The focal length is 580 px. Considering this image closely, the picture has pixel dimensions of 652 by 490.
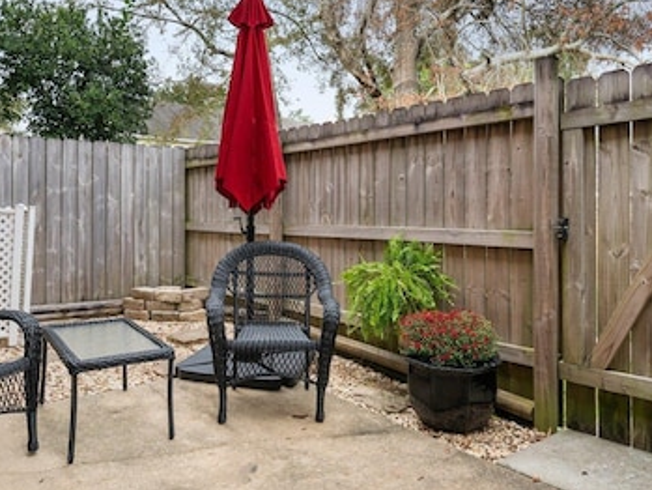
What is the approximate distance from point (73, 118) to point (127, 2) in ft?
8.21

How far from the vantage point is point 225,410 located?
3162 millimetres

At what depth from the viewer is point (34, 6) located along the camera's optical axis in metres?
9.44

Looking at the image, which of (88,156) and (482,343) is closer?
(482,343)

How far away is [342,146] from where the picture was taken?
459cm

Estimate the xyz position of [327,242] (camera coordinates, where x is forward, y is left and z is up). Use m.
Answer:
(4.77, -0.01, 0.03)

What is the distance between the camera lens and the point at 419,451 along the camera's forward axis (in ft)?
9.51

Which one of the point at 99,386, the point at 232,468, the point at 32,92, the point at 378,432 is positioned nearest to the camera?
the point at 232,468

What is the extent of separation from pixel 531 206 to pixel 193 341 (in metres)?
3.00

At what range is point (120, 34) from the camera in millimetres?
9875

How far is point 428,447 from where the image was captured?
2944mm

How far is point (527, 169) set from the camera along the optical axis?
10.7ft

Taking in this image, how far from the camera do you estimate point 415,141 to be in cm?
400

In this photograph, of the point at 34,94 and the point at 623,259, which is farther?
the point at 34,94

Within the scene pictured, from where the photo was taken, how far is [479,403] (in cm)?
316

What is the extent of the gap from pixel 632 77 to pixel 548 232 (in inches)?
32.9

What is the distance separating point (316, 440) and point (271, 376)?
63 cm

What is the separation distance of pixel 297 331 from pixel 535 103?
186cm

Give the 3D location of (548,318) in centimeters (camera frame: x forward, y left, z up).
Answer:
(310, -115, -38)

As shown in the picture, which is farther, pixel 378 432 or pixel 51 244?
pixel 51 244

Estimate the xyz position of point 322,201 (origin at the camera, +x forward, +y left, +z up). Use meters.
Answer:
(4.82, 0.04, 0.37)

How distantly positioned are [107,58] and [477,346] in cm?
890

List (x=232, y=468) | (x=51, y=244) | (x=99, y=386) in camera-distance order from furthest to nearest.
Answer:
(x=51, y=244), (x=99, y=386), (x=232, y=468)
